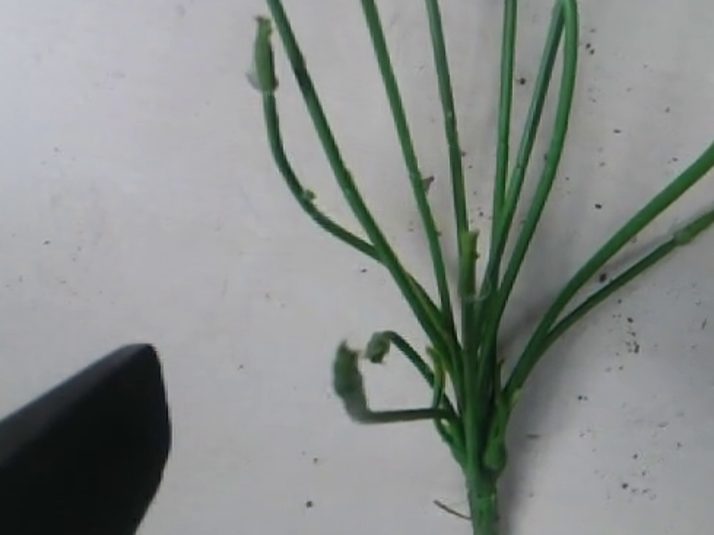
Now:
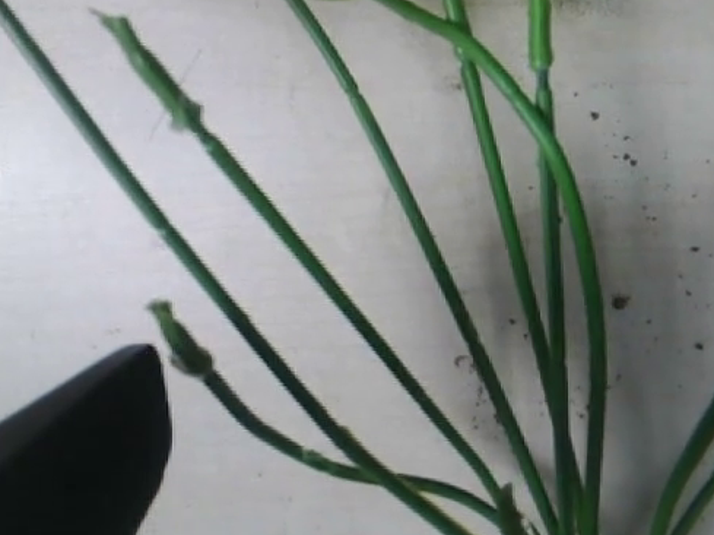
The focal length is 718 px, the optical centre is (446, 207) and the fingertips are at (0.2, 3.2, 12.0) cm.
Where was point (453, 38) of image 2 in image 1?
out of view
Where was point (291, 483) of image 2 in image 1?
[244, 239]
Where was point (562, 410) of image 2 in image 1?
[507, 213]
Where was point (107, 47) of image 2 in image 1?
out of view
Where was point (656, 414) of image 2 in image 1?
[554, 250]
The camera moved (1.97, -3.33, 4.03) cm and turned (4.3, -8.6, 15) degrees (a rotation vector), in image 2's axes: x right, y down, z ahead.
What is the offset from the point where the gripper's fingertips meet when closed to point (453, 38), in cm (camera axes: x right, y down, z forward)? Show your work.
Same point in image 1: out of view, so can't triangulate
Depth by eye ≈ 12.8 cm
Right of the camera = (x - centre x) × depth / focal length = (453 - 446) × 12.8 / 718 = 0.1 cm
Down from the camera = (y - centre y) × depth / focal length = (38 - 207) × 12.8 / 718 = -3.0 cm
Offset = (right, down, depth) - fingertips = (0.1, -3.0, 12.8) - (0.2, 3.2, 12.0) = (-0.1, -6.2, 0.8) cm
Would the fingertips close on that exact spot? no
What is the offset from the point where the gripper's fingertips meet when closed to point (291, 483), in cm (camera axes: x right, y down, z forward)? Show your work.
Same point in image 1: (244, 239)
Lens distortion: small
Corrected for the turn = (244, 239) rotated by (-4.3, 8.6, -15) degrees = (376, 328)
Parallax in y = 328 - 483 = -155 px
Pixels from centre = 328 - 207 = 121 px
Depth = (focal length × move down - pixels from centre × move ahead) / parallax = (718 × (-3.33) - 121 × 4.03) / (-155) = (-2390.94 - 487.63) / (-155) = -2878.57 / (-155) = 18.6 cm
Right of the camera = (x - centre x) × depth / focal length = (291 - 446) × 18.6 / 718 = -4.0 cm
Down from the camera = (y - centre y) × depth / focal length = (483 - 207) × 18.6 / 718 = 7.1 cm
Offset = (right, down, depth) - fingertips = (-4.0, 7.1, 18.6) - (0.2, 3.2, 12.0) = (-4.2, 3.9, 6.6) cm
Would the fingertips close on that exact spot? no
